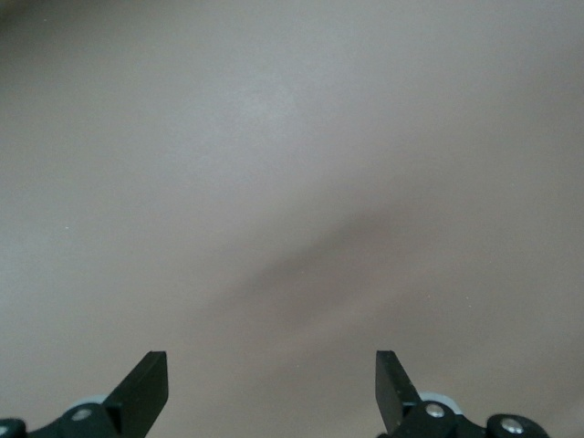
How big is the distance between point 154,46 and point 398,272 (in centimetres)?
47.3

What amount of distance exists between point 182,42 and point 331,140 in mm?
241

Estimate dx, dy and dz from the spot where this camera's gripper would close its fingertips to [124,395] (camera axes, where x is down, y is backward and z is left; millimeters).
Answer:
(-6, 49, 45)

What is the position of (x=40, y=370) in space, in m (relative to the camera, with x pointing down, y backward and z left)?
(0.235, -0.558, 0.405)

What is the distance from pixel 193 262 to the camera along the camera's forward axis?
20.88 inches

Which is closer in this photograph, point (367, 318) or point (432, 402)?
point (432, 402)

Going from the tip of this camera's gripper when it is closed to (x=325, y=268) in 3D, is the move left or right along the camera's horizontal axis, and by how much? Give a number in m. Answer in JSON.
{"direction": "right", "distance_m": 0.057}

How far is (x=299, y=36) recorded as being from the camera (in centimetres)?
47.3

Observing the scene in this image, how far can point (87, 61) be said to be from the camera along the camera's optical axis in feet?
1.55

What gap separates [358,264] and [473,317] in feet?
0.68

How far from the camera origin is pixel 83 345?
0.55 meters

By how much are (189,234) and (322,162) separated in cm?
22.1

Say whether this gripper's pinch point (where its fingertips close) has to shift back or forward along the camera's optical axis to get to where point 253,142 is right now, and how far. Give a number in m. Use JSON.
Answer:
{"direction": "forward", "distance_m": 0.334}

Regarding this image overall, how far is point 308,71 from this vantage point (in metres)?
0.48

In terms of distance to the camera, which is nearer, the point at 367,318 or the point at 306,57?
the point at 306,57

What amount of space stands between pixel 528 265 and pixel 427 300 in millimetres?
166

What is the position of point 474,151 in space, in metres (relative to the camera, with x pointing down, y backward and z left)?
(-0.103, -0.509, -0.261)

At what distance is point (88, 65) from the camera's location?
18.61 inches

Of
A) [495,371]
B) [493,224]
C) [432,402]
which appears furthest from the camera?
[495,371]

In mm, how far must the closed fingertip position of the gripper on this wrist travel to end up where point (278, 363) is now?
435

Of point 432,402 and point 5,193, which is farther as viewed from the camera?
point 5,193

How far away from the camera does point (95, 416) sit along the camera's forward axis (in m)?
0.10

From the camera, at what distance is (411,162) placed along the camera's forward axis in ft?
1.67

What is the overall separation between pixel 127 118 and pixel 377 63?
0.35 meters

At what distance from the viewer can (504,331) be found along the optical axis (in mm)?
566

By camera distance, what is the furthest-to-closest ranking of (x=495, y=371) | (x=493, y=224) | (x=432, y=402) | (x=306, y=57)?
(x=495, y=371)
(x=493, y=224)
(x=306, y=57)
(x=432, y=402)

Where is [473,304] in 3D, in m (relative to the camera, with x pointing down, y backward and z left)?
(0.129, -0.556, -0.282)
